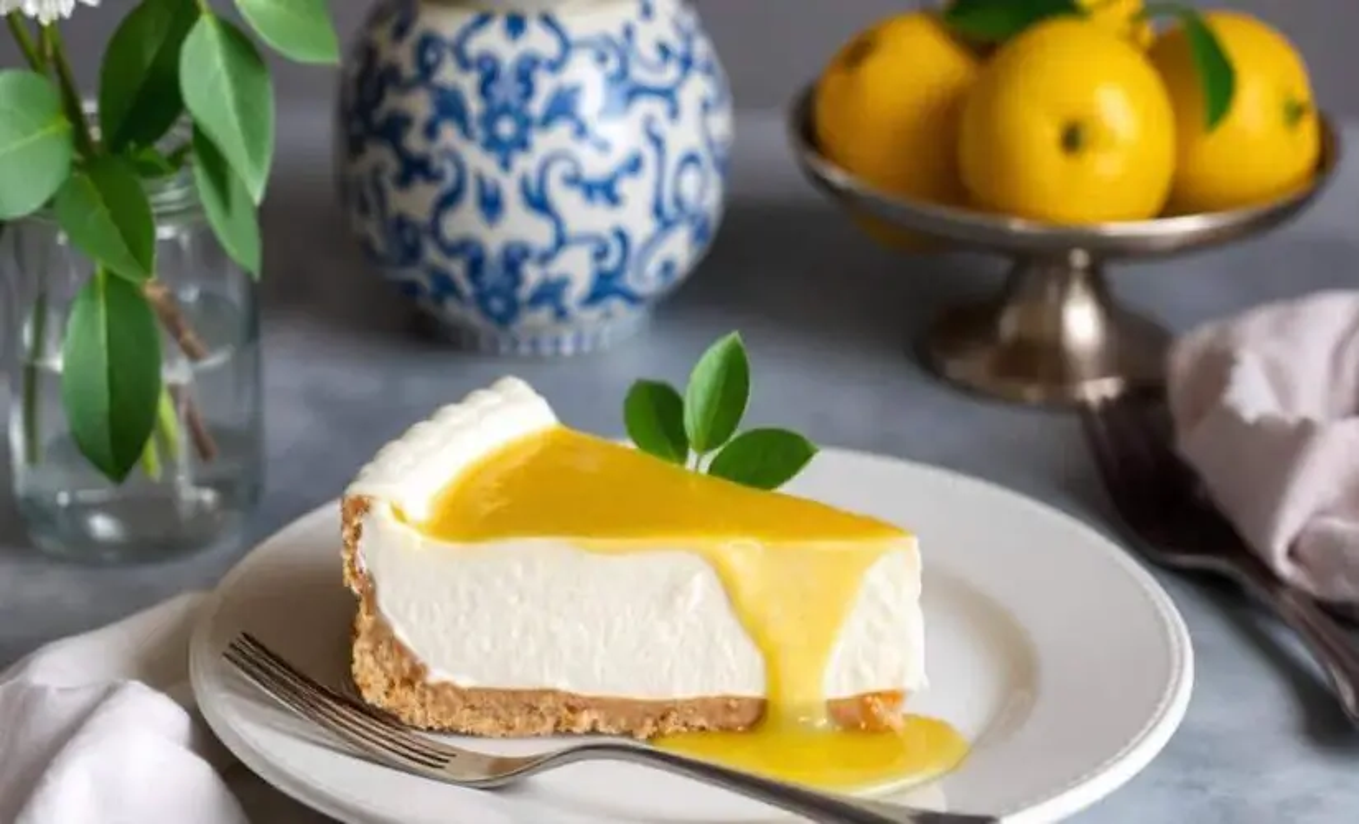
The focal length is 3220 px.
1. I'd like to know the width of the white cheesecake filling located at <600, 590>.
My estimate is 2.3 in.
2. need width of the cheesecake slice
Roughly 2.4 in.
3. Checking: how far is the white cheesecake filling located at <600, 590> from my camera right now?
Roughly 27.0 in.
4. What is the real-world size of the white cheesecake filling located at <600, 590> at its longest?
That's around 4.9 in.
